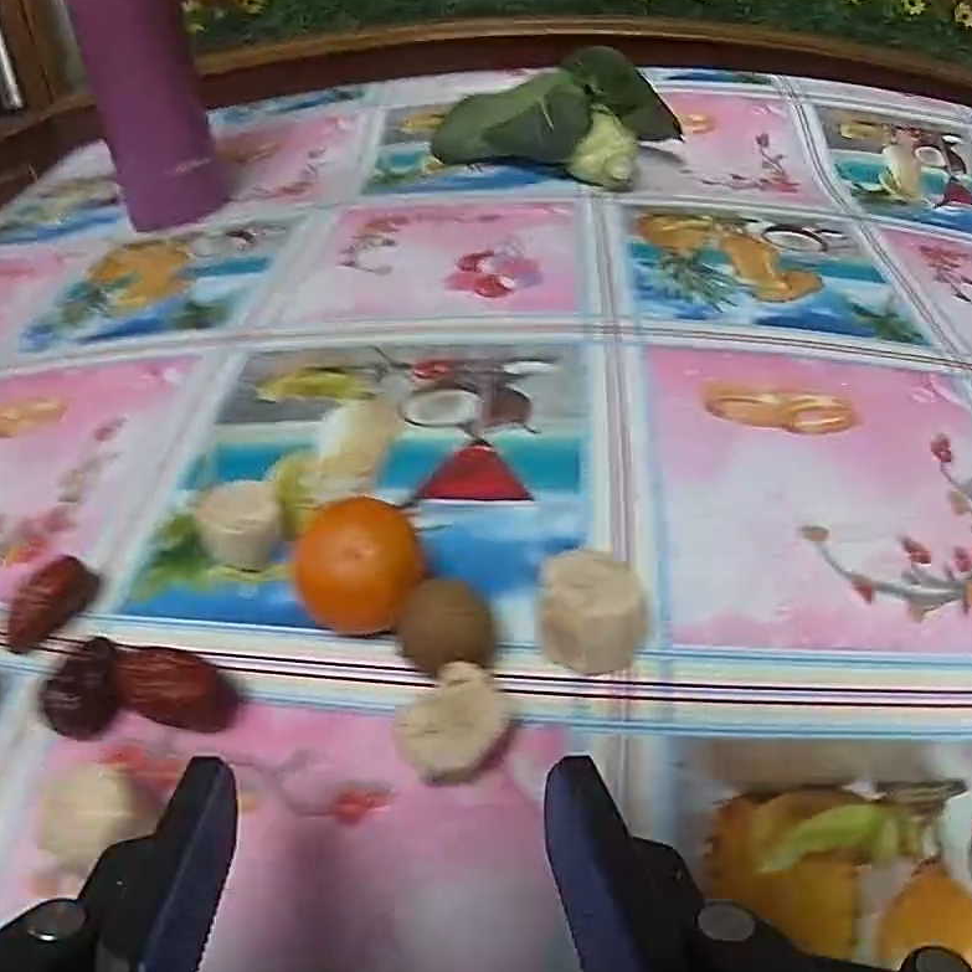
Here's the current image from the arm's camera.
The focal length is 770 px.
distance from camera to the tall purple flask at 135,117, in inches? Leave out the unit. 14.0
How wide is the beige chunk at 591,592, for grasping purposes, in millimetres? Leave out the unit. 25
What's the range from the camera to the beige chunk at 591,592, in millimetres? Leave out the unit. 162
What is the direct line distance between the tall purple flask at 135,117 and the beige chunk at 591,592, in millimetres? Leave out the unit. 376
